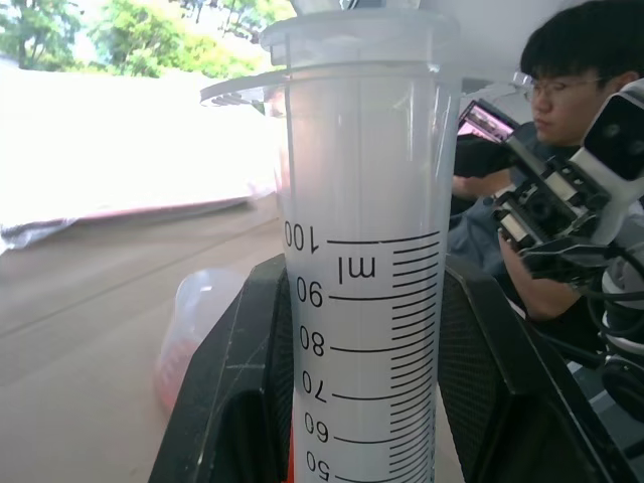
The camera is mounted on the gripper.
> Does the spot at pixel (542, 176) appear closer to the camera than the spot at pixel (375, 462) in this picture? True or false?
false
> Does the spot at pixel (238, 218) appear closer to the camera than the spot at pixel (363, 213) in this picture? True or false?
false
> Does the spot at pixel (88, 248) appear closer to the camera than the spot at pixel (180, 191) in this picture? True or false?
true
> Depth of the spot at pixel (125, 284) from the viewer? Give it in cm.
roughly 36.8 cm
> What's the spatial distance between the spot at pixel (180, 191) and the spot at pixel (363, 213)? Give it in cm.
roughly 49.0 cm
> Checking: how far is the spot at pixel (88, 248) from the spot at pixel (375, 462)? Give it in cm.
roughly 38.9 cm
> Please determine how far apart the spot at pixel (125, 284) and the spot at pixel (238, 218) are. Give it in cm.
roughly 20.6 cm
